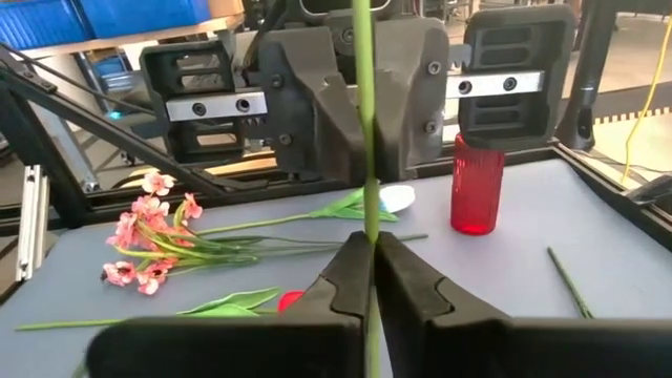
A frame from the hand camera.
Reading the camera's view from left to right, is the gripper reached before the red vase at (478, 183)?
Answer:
yes
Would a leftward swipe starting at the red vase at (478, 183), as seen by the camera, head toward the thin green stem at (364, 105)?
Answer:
yes
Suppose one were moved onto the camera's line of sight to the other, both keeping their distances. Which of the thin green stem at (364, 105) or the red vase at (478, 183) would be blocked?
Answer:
the red vase
